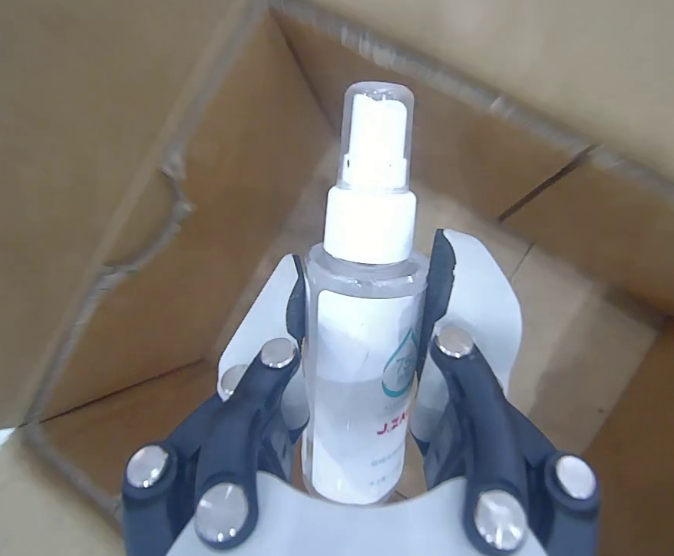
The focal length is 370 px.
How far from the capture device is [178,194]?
0.173m

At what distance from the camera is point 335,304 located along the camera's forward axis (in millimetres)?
106

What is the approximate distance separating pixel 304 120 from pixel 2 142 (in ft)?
0.514

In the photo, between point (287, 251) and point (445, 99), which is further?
point (287, 251)

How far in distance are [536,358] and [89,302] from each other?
0.278 metres

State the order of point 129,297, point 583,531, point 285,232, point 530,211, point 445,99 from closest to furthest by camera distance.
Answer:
point 583,531 < point 445,99 < point 129,297 < point 530,211 < point 285,232

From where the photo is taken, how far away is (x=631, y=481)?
19.6 cm

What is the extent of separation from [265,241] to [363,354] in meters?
0.196

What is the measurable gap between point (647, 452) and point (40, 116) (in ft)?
1.063

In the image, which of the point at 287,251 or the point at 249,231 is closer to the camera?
the point at 249,231

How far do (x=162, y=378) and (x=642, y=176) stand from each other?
289 millimetres

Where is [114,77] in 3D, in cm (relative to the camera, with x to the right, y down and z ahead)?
(-7.5, -6.8, 12.5)

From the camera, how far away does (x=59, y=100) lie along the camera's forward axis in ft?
0.381

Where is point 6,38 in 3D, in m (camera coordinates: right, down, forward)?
(-0.090, -0.064, 0.097)

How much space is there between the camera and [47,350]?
0.164 metres

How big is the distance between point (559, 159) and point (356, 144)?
0.092 metres

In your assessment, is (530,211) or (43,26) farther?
(530,211)

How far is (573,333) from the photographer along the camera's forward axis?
0.257 m

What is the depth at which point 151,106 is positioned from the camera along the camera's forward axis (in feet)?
0.466

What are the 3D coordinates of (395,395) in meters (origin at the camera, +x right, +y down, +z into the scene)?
(0.018, 0.038, 0.117)

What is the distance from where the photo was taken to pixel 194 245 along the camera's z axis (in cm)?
20.8

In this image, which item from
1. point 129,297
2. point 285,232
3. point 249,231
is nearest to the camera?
point 129,297

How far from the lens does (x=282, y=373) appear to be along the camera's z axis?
86 millimetres
